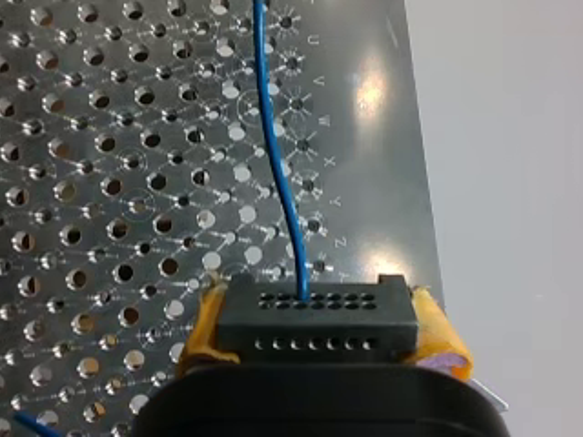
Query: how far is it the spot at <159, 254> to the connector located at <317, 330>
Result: Between the spot at <159, 254> and the connector located at <317, 330>, the distance is 162 millimetres.
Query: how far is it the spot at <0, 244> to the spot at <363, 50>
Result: Between the spot at <0, 244> and the spot at <363, 50>, the distance is 191 millimetres.
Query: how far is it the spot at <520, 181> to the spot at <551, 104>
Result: Between the spot at <520, 181> and the spot at <551, 104>, the distance is 46 millimetres.
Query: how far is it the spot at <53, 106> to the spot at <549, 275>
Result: Between the spot at <53, 106> and the spot at <549, 275>, the distance is 261 millimetres.
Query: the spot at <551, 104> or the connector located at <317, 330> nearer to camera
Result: Checking the spot at <551, 104> against the connector located at <317, 330>, the one with less depth is the connector located at <317, 330>.
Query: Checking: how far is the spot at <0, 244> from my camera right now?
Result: The range from the camera to the spot at <0, 244> is 246 millimetres.
